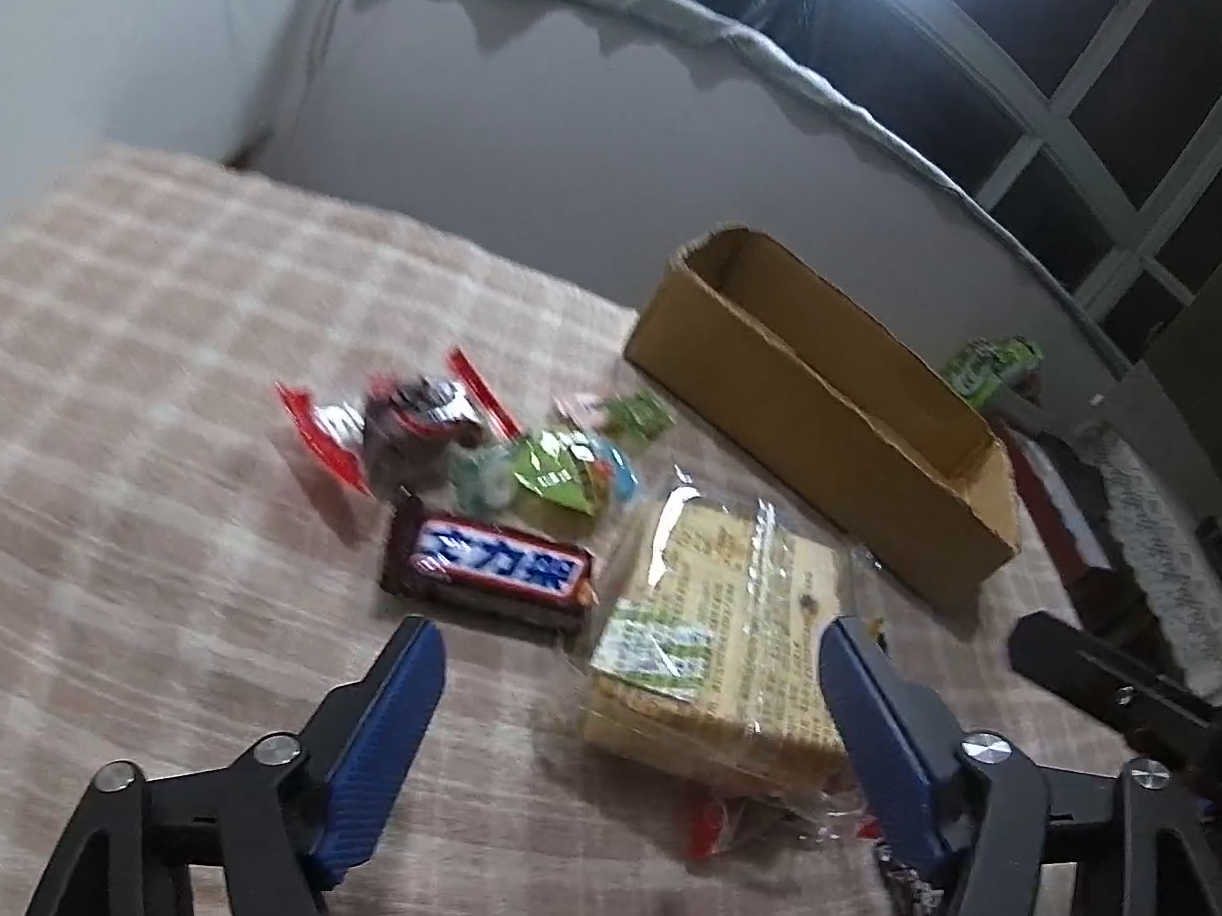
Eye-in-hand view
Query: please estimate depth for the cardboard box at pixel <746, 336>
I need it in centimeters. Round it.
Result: 30 centimeters
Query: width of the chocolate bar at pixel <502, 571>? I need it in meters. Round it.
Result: 0.03 meters
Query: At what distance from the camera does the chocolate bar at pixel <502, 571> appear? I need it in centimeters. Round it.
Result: 19 centimeters
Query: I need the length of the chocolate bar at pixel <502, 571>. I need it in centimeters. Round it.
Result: 7 centimeters
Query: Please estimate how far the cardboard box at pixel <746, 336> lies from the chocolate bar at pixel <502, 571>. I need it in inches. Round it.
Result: 7 inches
